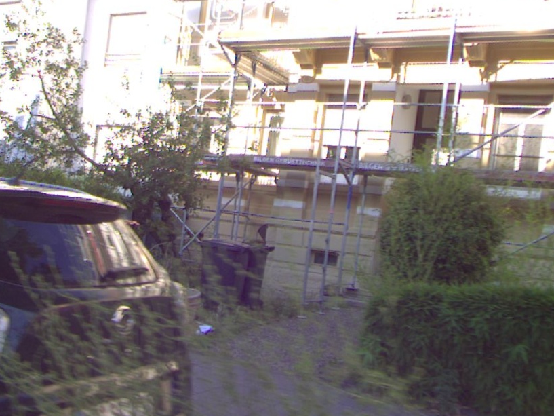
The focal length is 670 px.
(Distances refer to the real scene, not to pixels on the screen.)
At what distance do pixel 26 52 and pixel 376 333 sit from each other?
578 centimetres

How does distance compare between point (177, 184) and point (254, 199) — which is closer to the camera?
point (177, 184)

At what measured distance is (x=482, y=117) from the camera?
12.1m

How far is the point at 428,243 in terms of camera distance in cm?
718

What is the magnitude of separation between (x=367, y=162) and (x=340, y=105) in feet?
4.62

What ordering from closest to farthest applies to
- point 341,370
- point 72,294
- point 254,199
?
point 72,294 → point 341,370 → point 254,199

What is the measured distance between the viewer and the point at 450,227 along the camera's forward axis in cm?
760

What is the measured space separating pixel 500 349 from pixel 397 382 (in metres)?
0.97

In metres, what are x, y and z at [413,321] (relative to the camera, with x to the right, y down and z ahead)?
(1.25, 1.02, 6.34)

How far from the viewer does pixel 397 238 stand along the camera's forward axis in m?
6.96

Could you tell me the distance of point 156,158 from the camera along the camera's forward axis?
33.7 feet

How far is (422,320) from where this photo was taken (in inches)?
250

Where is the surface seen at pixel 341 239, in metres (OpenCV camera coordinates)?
(1.20, 0.58, 12.90)

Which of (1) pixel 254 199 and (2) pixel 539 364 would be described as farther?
(1) pixel 254 199

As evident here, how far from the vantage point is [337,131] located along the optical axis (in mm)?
13533

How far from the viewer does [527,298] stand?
19.9ft

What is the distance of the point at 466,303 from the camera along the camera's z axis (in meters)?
6.26

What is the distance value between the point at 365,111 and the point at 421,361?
7.65 meters

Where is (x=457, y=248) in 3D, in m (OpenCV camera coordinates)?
(1.96, 0.44, 7.58)

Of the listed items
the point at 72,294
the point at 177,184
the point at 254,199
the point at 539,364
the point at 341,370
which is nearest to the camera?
the point at 72,294

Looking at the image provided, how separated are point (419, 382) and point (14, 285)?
4.84 metres

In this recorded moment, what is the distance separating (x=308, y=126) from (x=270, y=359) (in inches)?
267

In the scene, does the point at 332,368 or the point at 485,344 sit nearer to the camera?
the point at 485,344
